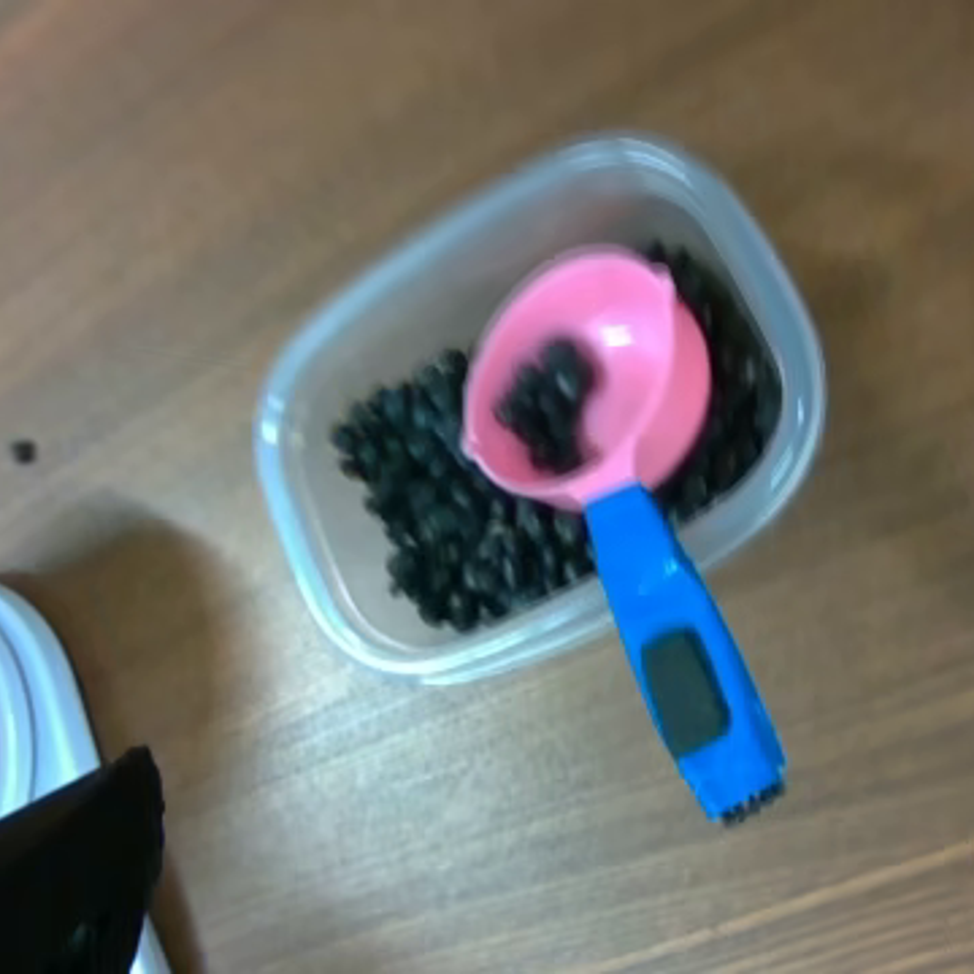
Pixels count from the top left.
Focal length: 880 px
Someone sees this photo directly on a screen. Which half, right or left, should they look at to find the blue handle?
right

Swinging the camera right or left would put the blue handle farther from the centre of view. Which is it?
left

